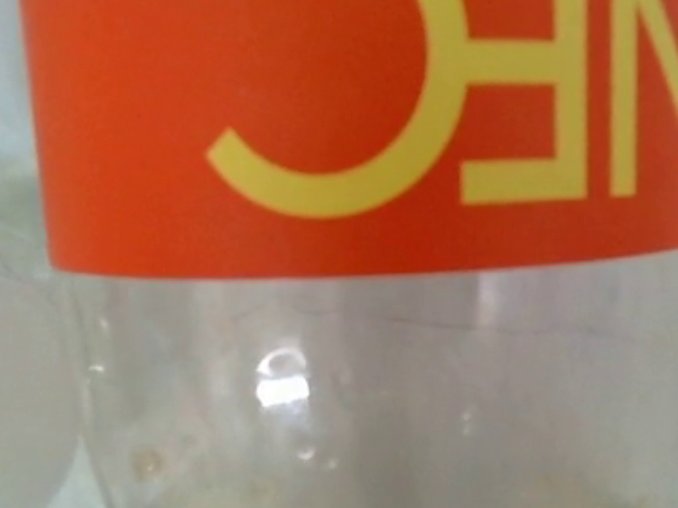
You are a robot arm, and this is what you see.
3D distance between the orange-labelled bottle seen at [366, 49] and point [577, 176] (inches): 0.8
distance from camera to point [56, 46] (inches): 2.6
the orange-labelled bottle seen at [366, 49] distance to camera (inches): 2.1
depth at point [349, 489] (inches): 2.5
